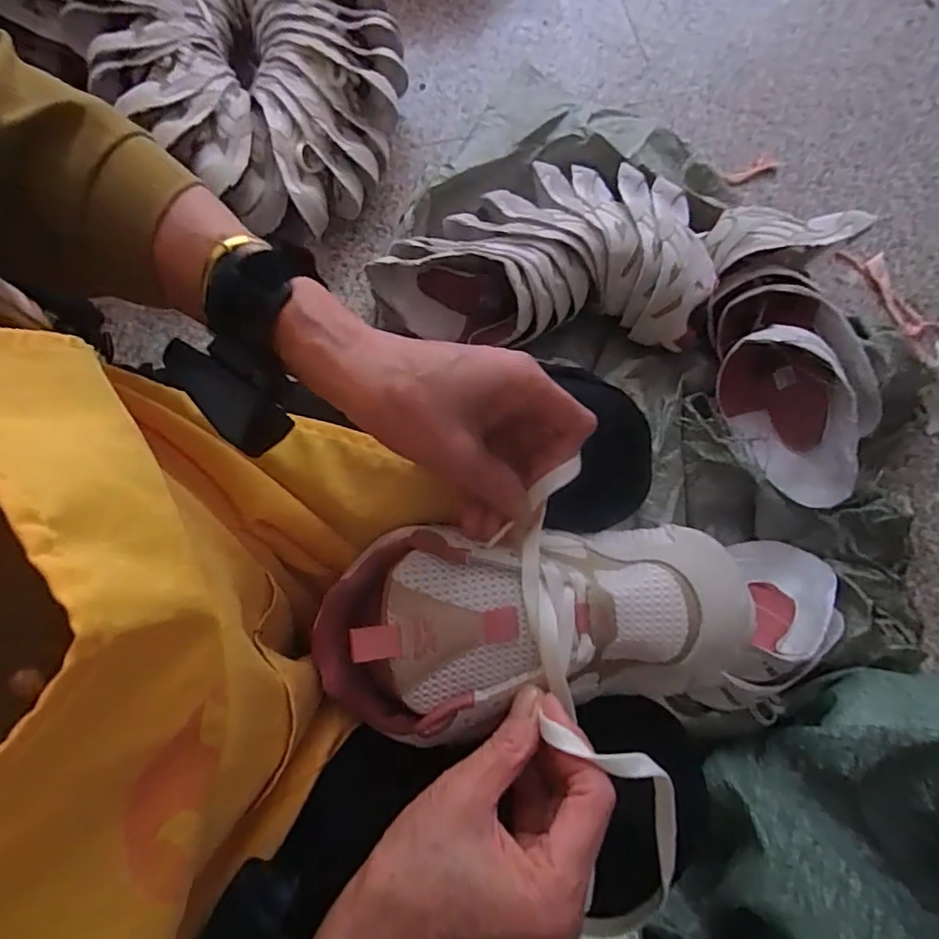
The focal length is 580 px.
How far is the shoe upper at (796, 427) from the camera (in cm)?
64.0
